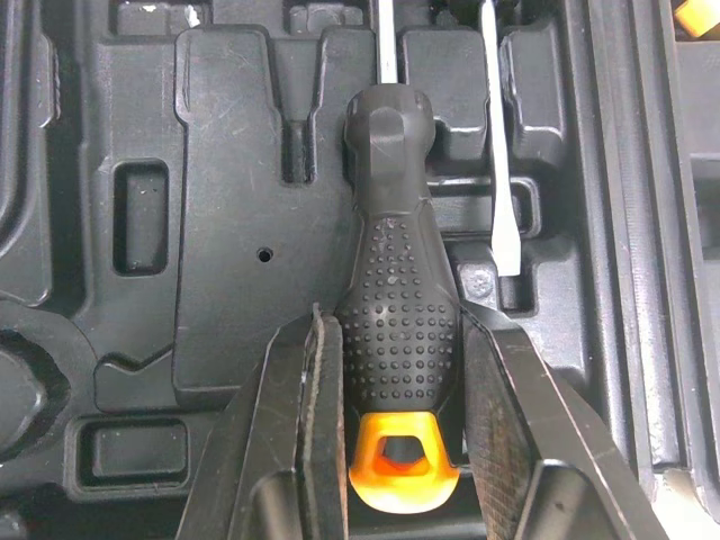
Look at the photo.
[INFO] the screwdriver at (x=398, y=304) distance from viewpoint: 8.0 cm.
[INFO] point (x=584, y=308) distance from lens: 10.8 cm.
[INFO] point (x=371, y=124) vs point (x=666, y=61) nearer camera: Point (x=371, y=124).
[INFO] depth reading for point (x=188, y=271): 10.4 cm.
